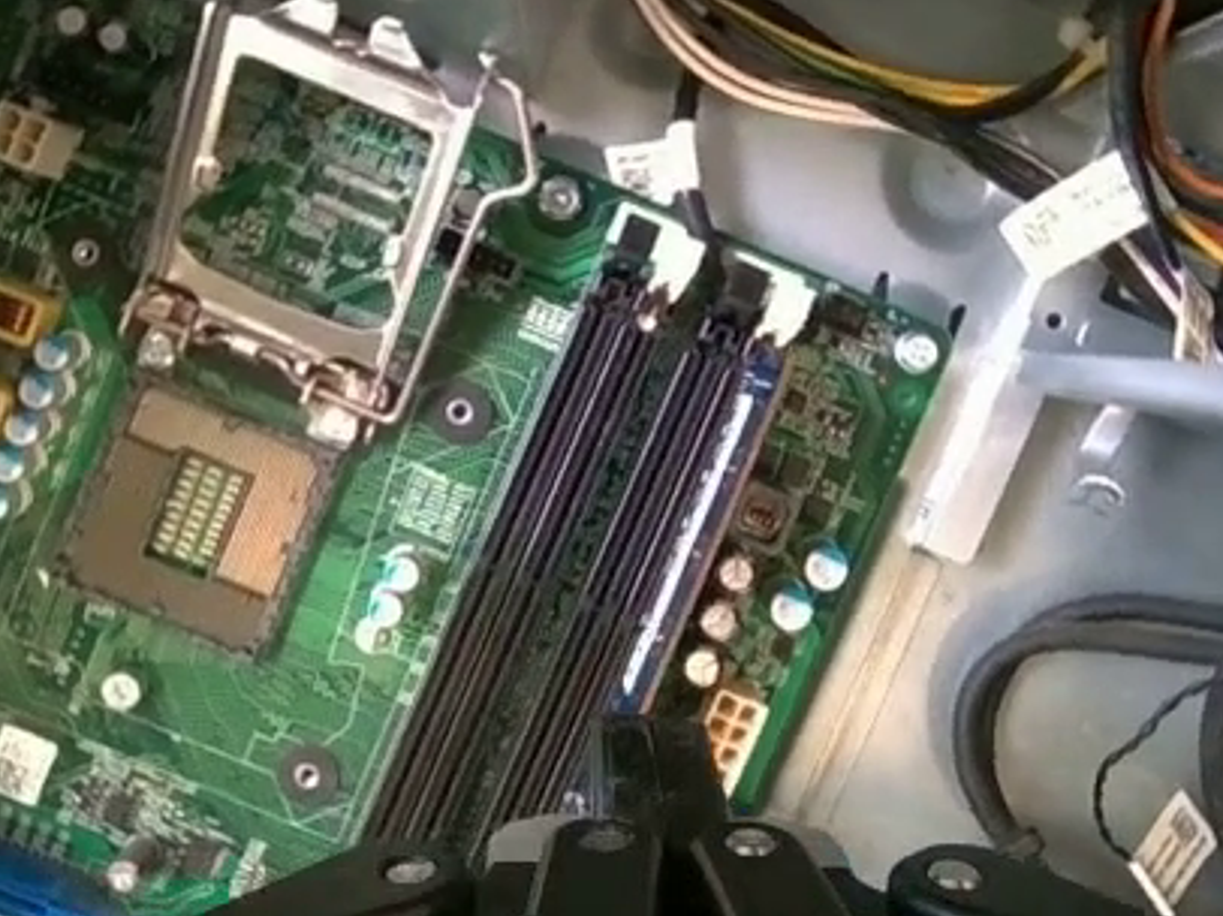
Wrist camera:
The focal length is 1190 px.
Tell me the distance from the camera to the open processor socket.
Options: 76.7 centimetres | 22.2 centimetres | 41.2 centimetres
22.2 centimetres
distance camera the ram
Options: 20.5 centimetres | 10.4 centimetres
20.5 centimetres
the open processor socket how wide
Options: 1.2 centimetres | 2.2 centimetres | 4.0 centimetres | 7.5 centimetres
4.0 centimetres
